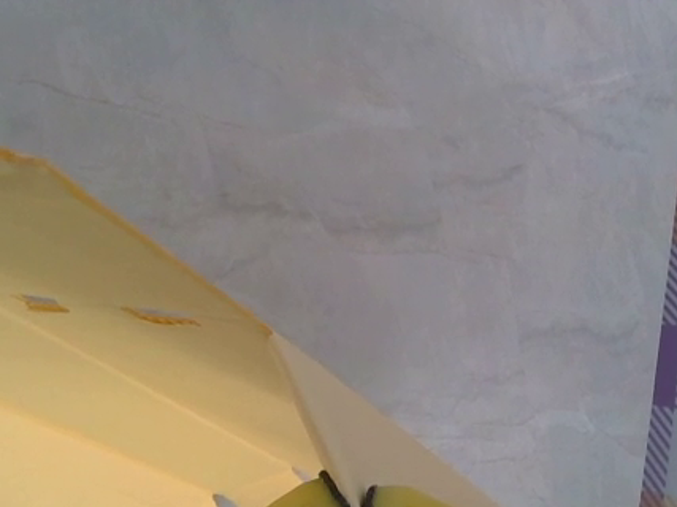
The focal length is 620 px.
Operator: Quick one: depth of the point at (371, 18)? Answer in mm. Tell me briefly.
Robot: The point at (371, 18) appears at a camera distance of 377 mm.
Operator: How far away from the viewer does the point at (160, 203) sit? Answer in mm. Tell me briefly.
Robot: The camera sees the point at (160, 203) at a depth of 296 mm.
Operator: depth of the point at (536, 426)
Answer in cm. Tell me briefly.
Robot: The point at (536, 426) appears at a camera distance of 46.0 cm.
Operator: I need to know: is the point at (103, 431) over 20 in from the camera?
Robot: no
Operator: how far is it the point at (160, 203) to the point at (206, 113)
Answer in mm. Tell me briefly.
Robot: The 3D distance between the point at (160, 203) and the point at (206, 113) comes to 52 mm.
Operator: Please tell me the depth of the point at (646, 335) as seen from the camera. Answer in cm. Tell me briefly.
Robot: The depth of the point at (646, 335) is 56.1 cm.
